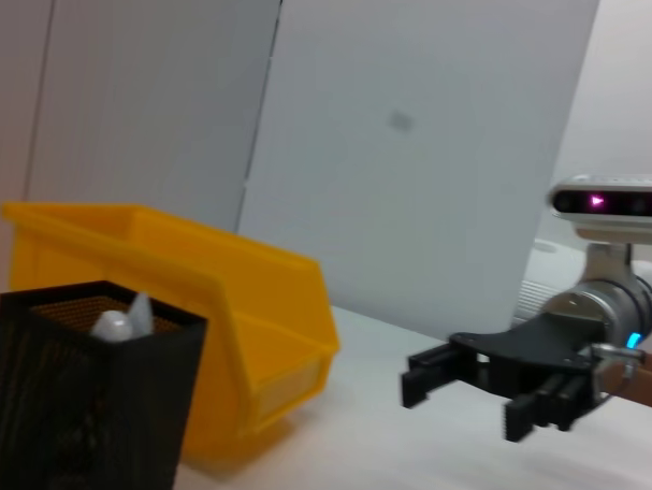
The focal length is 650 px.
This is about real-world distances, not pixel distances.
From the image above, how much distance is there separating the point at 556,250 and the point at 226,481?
2496 mm

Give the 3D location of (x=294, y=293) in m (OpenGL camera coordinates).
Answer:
(-0.025, -0.039, -0.518)

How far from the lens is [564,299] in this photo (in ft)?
1.573

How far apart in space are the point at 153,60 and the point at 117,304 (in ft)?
1.288

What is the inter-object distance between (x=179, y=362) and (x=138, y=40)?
43.4 centimetres

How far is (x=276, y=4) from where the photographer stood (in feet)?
2.949

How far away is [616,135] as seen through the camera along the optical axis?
2680 mm

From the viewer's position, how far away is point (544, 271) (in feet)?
8.869

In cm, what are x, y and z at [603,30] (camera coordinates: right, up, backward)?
(110.2, 85.4, -264.4)

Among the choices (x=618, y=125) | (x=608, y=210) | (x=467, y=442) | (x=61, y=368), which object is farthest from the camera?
(x=618, y=125)

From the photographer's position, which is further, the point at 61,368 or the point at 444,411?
the point at 444,411

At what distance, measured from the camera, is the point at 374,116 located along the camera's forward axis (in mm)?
891

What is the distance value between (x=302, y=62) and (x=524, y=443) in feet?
1.902

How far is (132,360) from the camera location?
0.945 ft

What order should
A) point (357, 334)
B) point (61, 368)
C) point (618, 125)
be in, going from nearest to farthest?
1. point (61, 368)
2. point (357, 334)
3. point (618, 125)

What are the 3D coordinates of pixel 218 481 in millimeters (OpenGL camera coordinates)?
(-65, -144, -400)

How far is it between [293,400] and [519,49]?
58.1 centimetres

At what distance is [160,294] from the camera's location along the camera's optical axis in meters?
0.414

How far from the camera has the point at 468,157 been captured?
863mm

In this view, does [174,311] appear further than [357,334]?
No

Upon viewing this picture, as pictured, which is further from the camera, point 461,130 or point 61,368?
point 461,130

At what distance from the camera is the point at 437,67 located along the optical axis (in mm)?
863

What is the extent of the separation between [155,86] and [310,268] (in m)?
0.309
